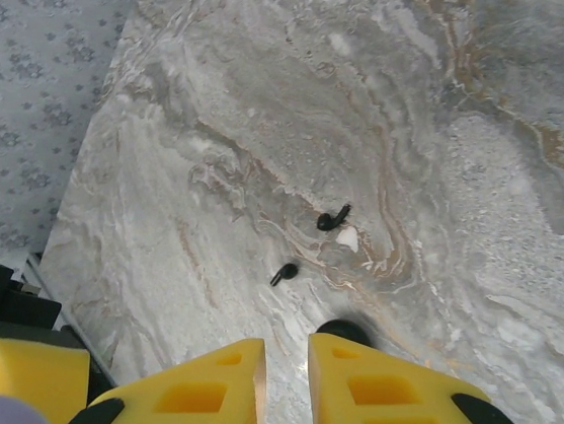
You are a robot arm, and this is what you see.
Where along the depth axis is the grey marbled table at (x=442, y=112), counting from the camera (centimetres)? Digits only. 29.1
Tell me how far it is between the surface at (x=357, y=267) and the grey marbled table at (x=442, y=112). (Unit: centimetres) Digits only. 13.4
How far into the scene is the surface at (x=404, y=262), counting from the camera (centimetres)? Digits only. 29.3
